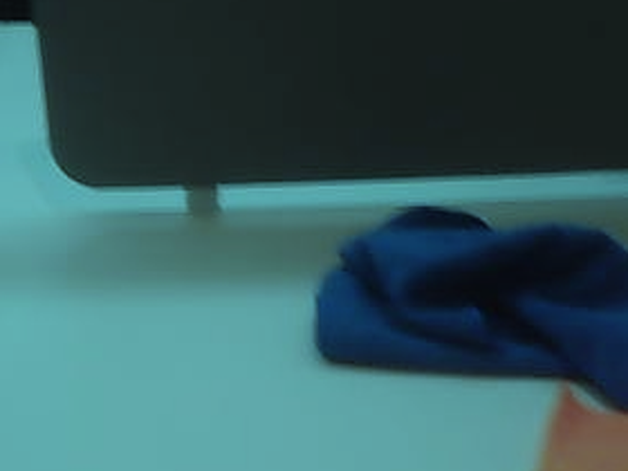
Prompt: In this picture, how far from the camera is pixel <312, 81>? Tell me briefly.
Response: Pixel <312, 81> sits about 0.680 meters away.

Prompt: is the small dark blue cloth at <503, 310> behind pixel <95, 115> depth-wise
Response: No.

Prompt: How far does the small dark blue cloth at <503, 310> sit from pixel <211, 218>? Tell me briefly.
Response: That's roughly 0.249 meters.

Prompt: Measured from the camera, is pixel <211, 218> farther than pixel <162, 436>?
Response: Yes.

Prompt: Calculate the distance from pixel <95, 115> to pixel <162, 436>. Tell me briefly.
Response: Around 0.287 meters, point to point.

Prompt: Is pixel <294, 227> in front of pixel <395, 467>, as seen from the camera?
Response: No.

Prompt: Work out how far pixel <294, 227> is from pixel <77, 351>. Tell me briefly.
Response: Just about 0.217 meters.

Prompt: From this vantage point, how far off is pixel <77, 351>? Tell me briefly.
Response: 0.514 meters.

